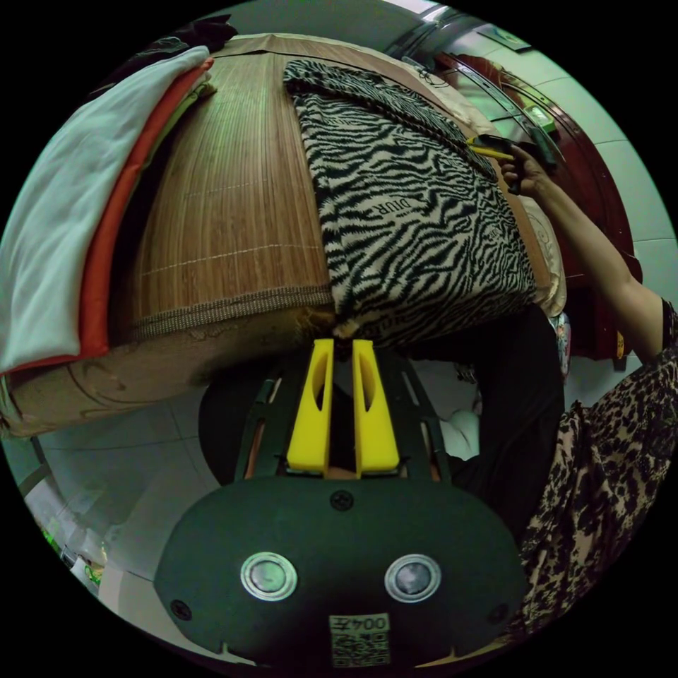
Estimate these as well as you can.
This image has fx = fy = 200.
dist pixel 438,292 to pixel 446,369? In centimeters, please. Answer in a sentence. The 3D distance between pixel 438,292 and pixel 446,369 comes to 117.8 cm.
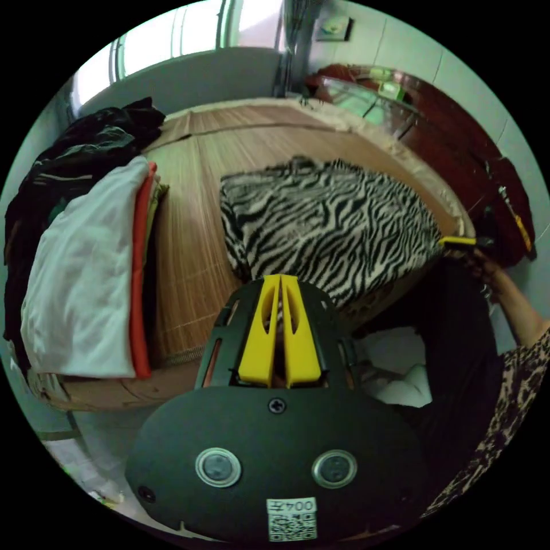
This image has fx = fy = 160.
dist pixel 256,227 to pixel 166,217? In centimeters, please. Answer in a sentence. The 3D distance between pixel 256,227 and pixel 166,217 comes to 21.3 cm.
